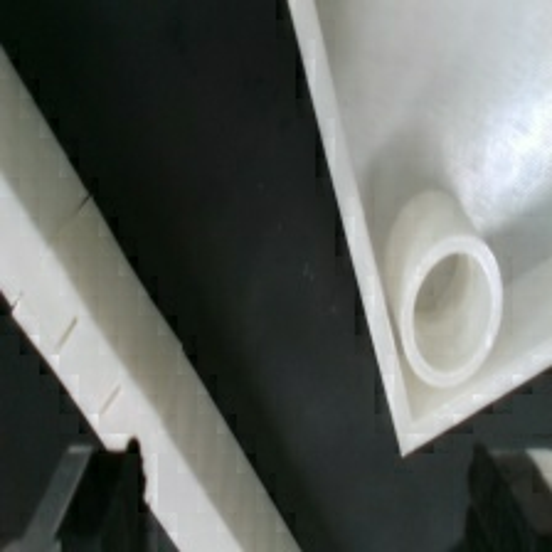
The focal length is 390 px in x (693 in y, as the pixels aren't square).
(1) What depth would a depth sensor at the camera report for the surface at (x=397, y=166)?
Solution: 14.4 centimeters
(2) Say how far the surface at (x=397, y=166) is from the surface at (x=434, y=393).
Solution: 4.9 centimeters
(3) How far is the surface at (x=393, y=331) from the surface at (x=94, y=72)?
Solution: 12.0 centimeters
